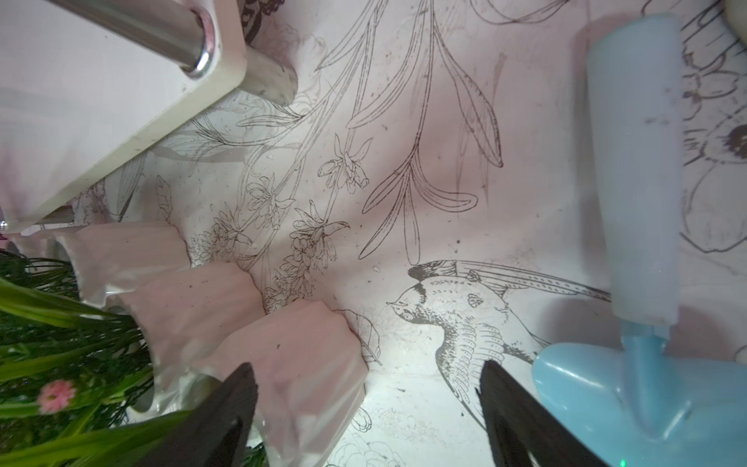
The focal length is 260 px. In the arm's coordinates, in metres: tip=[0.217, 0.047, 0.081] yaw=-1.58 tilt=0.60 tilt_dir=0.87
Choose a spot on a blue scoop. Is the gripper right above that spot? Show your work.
Blue scoop: pixel (652, 409)
Going straight down, the gripper lands at: (425, 306)
Error right in the picture: about 0.093 m
Error up in the picture: about -0.012 m
Picture right, in the arm's axes = (cos(yaw), sin(yaw)) = (cos(-1.58), sin(-1.58)) = (-0.009, -1.000)
Picture up, in the arm's axes = (-sin(yaw), cos(yaw)) = (1.000, -0.009)
Move = error right * picture right + error up * picture up = 0.093 * (-0.009, -1.000) + (-0.012) * (1.000, -0.009) = (-0.013, -0.093) m
New position = tip + move = (0.217, 0.047) + (-0.013, -0.093) = (0.204, -0.046) m
Length of the move = sqrt((-0.013)^2 + (-0.093)^2) = 0.094 m
Lined up (within 0.02 m)? 0.094 >= 0.02, so no
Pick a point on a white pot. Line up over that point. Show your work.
White pot: pixel (302, 347)
Going straight down, the gripper lands at: (425, 306)
Error right in the picture: about -0.062 m
Error up in the picture: about -0.020 m
Picture right, in the arm's axes = (cos(yaw), sin(yaw)) = (cos(-1.58), sin(-1.58)) = (-0.009, -1.000)
Picture up, in the arm's axes = (-sin(yaw), cos(yaw)) = (1.000, -0.009)
Move = error right * picture right + error up * picture up = -0.062 * (-0.009, -1.000) + (-0.020) * (1.000, -0.009) = (-0.019, 0.062) m
New position = tip + move = (0.217, 0.047) + (-0.019, 0.062) = (0.198, 0.109) m
Length of the move = sqrt((-0.019)^2 + 0.062^2) = 0.065 m
Lined up before the move (within 0.02 m)? 0.065 >= 0.02, so no
